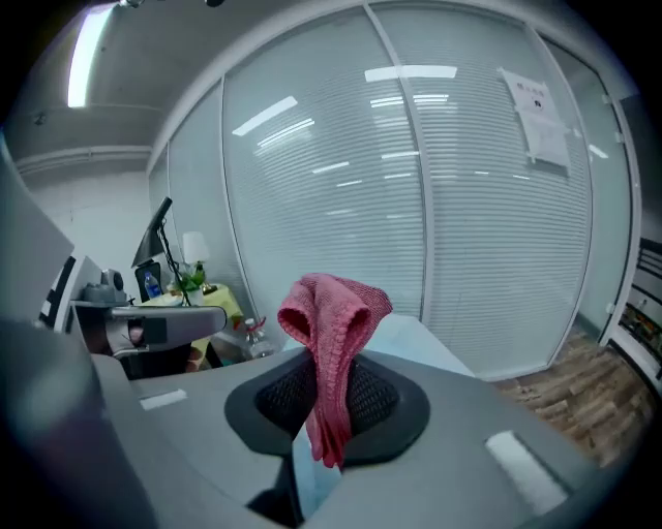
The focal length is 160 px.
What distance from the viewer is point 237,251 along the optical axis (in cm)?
101.3

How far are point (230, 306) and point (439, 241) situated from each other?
3.585 ft

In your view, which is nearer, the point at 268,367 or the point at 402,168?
the point at 268,367

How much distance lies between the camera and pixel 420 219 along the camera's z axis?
0.628m

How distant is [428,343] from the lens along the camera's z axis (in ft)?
1.596

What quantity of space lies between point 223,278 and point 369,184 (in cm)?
131.2

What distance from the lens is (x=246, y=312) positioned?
1.186m

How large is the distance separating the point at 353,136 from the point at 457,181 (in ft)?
1.684

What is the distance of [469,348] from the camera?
68.0cm

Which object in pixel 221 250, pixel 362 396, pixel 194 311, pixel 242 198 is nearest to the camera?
pixel 362 396

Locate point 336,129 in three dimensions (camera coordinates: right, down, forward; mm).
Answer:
(22, -659, 618)

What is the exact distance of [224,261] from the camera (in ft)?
3.673

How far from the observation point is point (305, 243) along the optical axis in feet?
2.770

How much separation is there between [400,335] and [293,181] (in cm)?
87.4

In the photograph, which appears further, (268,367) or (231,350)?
(231,350)

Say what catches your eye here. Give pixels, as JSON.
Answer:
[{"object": "pink cloth", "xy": [332, 309]}]

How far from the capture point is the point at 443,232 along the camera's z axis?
607mm

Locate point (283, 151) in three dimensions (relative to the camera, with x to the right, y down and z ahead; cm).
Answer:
(-26.5, -62.8, 72.9)
